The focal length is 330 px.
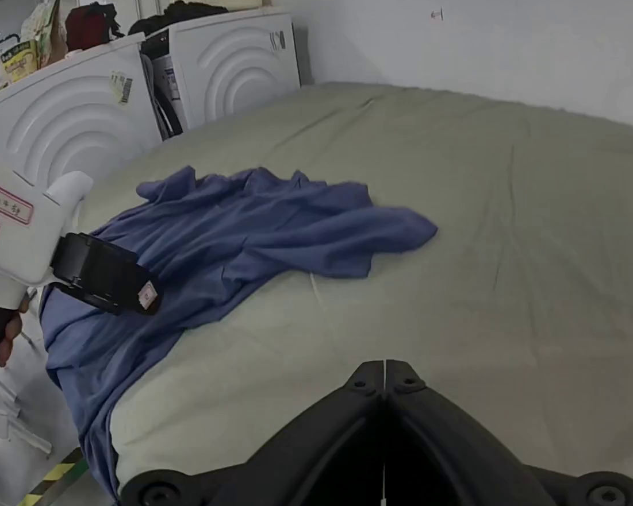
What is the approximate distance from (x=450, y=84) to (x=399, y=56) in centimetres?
23.1

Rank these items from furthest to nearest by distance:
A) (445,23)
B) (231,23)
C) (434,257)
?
1. (231,23)
2. (445,23)
3. (434,257)

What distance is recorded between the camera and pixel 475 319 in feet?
0.795

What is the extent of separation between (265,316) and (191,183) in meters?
0.286

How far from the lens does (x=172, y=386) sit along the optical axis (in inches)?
9.97

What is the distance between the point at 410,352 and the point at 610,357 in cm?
16.4

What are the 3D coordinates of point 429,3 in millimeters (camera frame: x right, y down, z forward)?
(346, -853, 844)

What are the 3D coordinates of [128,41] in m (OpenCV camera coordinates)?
(-0.594, -0.590, 0.740)

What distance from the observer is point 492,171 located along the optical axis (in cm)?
42.3

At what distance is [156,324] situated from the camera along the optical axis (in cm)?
29.3

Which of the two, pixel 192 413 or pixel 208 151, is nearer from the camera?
pixel 192 413

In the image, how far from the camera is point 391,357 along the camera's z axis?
0.236 metres

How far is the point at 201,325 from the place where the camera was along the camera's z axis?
0.991 ft

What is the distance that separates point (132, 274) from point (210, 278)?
8.4 centimetres

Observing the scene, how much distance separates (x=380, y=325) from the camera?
262 millimetres

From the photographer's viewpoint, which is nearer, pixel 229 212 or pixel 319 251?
pixel 319 251

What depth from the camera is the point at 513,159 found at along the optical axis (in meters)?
0.444

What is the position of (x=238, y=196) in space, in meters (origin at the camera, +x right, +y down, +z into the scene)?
(-0.116, -0.080, 0.470)

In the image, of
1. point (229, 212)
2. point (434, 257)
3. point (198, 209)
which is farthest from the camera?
point (198, 209)

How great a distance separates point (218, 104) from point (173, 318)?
0.976 metres

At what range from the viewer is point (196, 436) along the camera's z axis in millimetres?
215

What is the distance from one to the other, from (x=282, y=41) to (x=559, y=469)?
4.728ft

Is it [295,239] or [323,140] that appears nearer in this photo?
[295,239]
